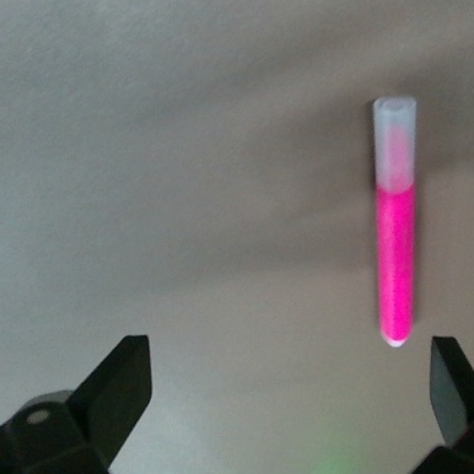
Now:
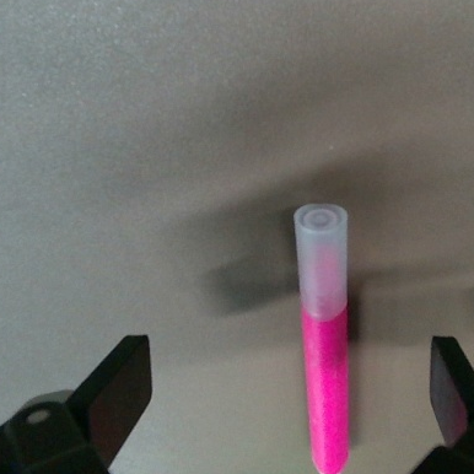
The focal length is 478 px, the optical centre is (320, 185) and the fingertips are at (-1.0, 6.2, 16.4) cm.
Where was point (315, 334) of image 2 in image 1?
[387, 207]
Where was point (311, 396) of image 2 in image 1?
[382, 268]
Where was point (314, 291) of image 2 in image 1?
[388, 168]
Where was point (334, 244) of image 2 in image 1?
[405, 125]
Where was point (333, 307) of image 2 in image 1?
[403, 182]
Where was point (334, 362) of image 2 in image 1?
[403, 234]
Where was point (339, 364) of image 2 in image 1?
[407, 235]
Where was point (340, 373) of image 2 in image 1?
[408, 245]
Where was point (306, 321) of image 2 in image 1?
[380, 197]
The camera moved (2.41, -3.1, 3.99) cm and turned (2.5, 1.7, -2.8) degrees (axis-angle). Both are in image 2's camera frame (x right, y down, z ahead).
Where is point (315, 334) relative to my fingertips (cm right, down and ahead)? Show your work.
Match in image 1: (387, 207)
Lens distortion: small
Without the rotation = (387, 207) rotated by (-2.5, -1.7, 2.8) degrees = (371, 231)
Parallax in y = 231 − 334 = -103 px
Pixels from centre = 231 − 185 = 46 px
Depth = (focal length × move down − pixels from centre × move ahead) ÷ parallax = (478 × (-3.1) − 46 × 3.99) ÷ (-103) = (-1481.8 − 183.54) ÷ (-103) = -1665.34 ÷ (-103) = 16.2 cm
Right of the camera = (x − centre x) × depth ÷ focal length = (315 − 320) × 16.2 ÷ 478 = -0.2 cm
Down from the camera = (y − centre y) × depth ÷ focal length = (334 − 185) × 16.2 ÷ 478 = 5.0 cm
From the fingertips = (right, down, depth) − fingertips = (-0.2, 5.0, 16.2) − (-1.0, 6.2, 16.4) = (0.8, -1.2, -0.2) cm
Between the fingers? maybe
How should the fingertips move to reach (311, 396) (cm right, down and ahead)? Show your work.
Match in image 1: (382, 268)
Lens distortion: small
Without the rotation = (382, 268) rotated by (-2.5, -1.7, 2.8) degrees = (363, 292)
Parallax in y = 292 − 396 = -104 px
Pixels from centre = 292 − 185 = 107 px
Depth = (focal length × move down − pixels from centre × move ahead) ÷ parallax = (478 × (-3.1) − 107 × 3.99) ÷ (-104) = (-1481.8 − 426.93) ÷ (-104) = -1908.73 ÷ (-104) = 18.4 cm
Right of the camera = (x − centre x) × depth ÷ focal length = (311 − 320) × 18.4 ÷ 478 = -0.3 cm
Down from the camera = (y − centre y) × depth ÷ focal length = (396 − 185) × 18.4 ÷ 478 = 8.1 cm
From the fingertips = (right, down, depth) − fingertips = (-0.3, 8.1, 18.4) − (-1.0, 6.2, 16.4) = (0.7, 1.9, 2.0) cm
Between the fingers? no
